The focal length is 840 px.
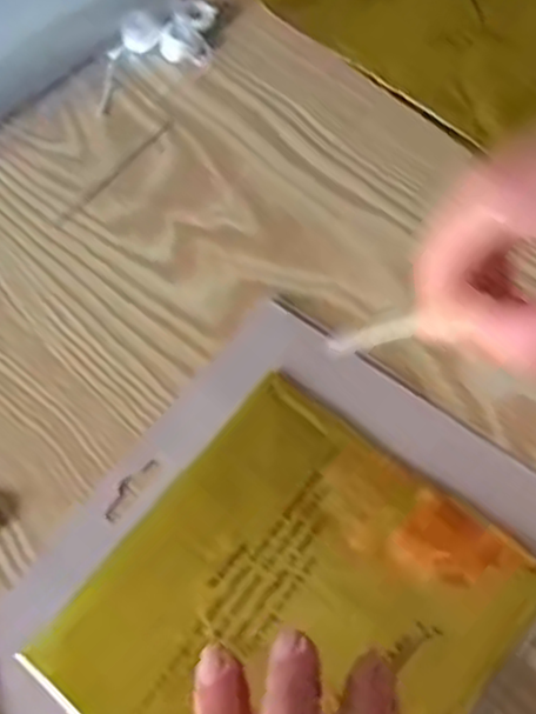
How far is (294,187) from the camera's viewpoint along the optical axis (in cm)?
40.5

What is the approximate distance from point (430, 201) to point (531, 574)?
174 mm

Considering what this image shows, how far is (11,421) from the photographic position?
36.3 cm

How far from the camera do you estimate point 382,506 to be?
322mm

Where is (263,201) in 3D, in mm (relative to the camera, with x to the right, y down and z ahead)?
(-2, -75, 403)

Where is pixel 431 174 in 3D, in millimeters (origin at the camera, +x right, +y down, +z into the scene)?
(80, -89, 396)

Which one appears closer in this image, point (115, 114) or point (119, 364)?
point (119, 364)

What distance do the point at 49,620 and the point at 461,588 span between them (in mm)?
149

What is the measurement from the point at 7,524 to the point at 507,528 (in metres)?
0.191

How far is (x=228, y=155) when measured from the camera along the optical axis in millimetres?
417

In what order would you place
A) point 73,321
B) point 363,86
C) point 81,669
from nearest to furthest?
1. point 81,669
2. point 73,321
3. point 363,86

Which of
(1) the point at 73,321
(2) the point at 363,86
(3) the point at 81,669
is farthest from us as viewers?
(2) the point at 363,86

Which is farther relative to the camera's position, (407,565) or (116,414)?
(116,414)

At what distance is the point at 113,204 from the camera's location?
40.7 centimetres

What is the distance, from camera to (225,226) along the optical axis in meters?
0.397

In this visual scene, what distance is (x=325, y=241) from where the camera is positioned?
389mm

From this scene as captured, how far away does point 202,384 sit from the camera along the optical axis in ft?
1.181

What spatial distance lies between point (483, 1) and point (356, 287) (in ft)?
0.617

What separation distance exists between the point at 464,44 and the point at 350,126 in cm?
7.9

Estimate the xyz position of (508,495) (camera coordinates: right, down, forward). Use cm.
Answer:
(9.3, 5.3, 32.2)

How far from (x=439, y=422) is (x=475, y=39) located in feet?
0.716

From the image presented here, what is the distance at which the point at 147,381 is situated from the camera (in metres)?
0.364

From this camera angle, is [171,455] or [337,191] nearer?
[171,455]
